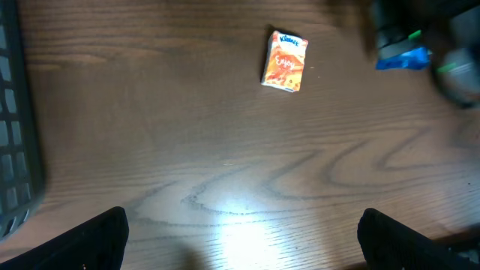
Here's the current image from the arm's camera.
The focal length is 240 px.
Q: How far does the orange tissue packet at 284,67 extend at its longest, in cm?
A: 7.5
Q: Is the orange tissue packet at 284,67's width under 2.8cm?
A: No
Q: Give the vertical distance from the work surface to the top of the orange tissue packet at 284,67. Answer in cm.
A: 3.2
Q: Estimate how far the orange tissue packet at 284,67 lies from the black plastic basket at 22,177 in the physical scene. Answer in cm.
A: 34.7
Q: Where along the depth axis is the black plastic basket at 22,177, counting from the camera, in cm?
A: 27.5
